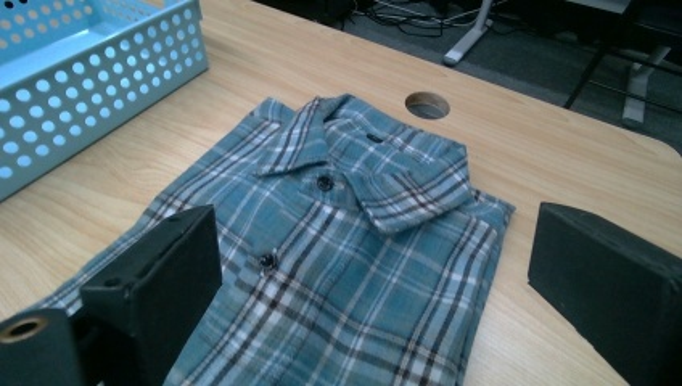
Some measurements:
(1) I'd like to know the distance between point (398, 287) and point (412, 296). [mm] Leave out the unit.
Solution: 11
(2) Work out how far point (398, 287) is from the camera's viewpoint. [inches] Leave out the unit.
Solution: 9.0
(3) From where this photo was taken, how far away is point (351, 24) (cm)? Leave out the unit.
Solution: 186.5
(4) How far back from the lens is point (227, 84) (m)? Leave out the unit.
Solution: 0.403
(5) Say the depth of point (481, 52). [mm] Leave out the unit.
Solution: 1745
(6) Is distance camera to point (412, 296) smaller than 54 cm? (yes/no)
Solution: Yes.
